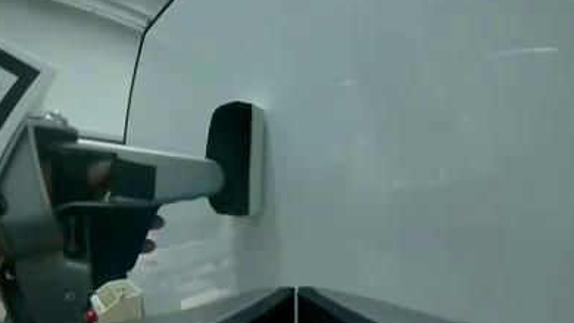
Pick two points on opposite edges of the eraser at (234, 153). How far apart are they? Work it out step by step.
Actual size ≈ 10.7 cm
Opposite edges: (232, 216), (237, 102)
Apparent size = √((237 - 232)² + (216 - 102)²) = 114 px
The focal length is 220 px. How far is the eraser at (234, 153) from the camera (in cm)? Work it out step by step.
Depth = focal length · actual size / apparent size = 220 · 10.7 / 114 = 20.6 cm
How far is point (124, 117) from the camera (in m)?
1.784
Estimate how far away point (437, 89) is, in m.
0.130
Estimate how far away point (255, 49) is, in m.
0.238
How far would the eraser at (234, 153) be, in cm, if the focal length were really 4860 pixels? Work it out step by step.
Depth = focal length · actual size / apparent size = 4860 · 10.7 / 114 = 456.2 cm
